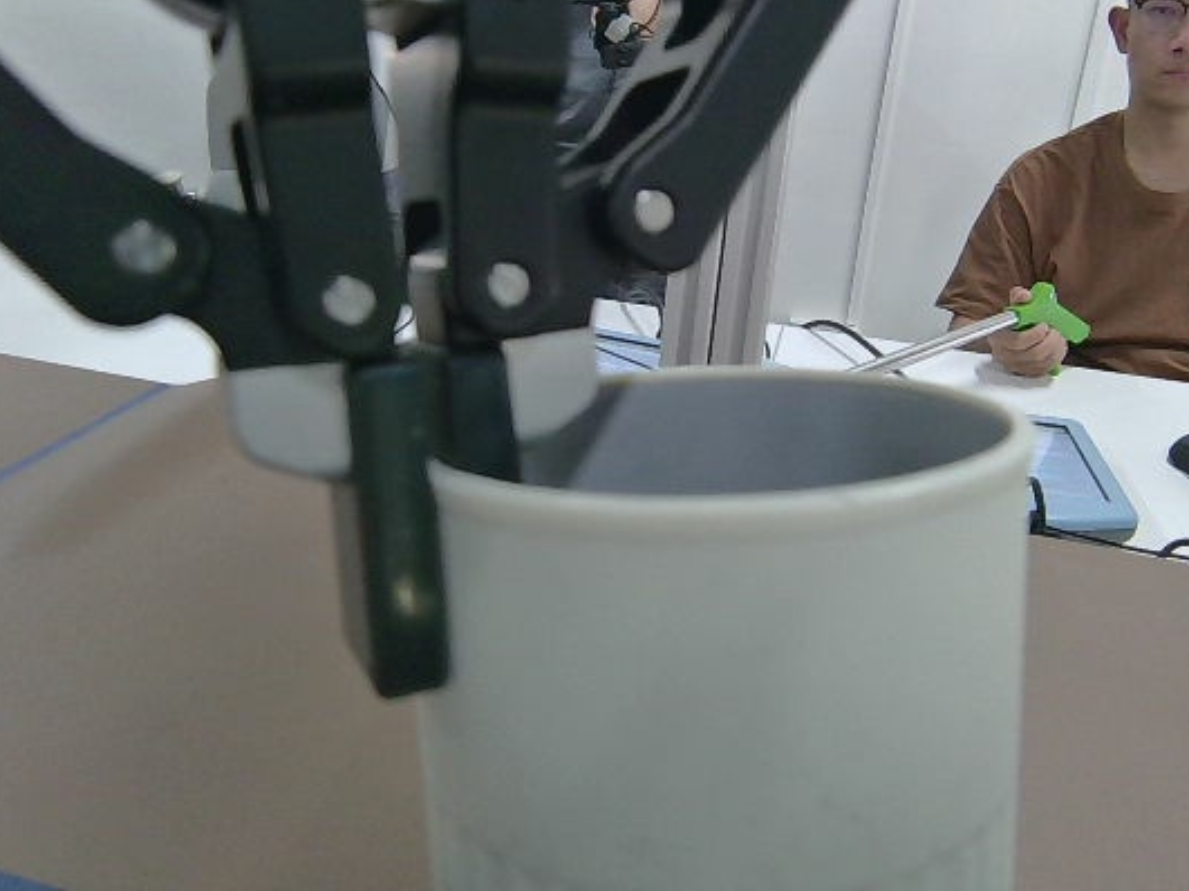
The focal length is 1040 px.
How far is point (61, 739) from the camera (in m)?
0.417
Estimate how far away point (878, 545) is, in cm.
11.3
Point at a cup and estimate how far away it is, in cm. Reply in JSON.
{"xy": [737, 605], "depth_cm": 11.2}
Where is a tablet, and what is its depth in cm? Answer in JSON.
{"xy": [1087, 500], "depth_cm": 86.7}
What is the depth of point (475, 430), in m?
0.126
